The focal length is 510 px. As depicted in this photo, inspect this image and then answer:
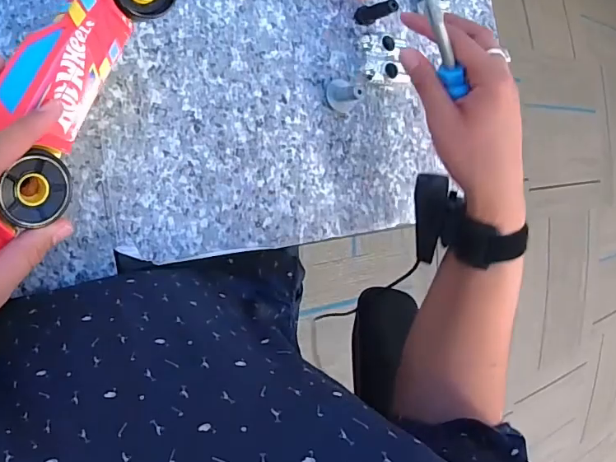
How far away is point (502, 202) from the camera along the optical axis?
1.181 feet

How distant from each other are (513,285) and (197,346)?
258 millimetres

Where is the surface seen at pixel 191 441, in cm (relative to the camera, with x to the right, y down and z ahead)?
(-5.3, 10.2, 22.6)

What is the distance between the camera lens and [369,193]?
0.512 m

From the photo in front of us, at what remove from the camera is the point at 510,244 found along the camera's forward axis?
1.230ft

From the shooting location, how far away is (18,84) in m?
0.252

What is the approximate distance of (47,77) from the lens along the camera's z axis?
256 mm

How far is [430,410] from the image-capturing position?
42.1 centimetres

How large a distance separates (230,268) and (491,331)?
262 mm

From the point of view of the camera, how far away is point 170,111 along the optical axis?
1.333 ft

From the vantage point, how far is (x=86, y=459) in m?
0.205

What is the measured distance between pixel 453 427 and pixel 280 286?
252mm

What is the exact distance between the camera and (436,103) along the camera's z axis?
364mm

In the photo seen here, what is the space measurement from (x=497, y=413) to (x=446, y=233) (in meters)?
0.166

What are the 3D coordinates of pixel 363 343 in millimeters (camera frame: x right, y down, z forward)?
(61, 114, 520)

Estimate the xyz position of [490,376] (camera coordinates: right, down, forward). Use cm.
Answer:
(16.5, 11.4, 40.6)

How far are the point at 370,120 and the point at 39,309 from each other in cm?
35.7
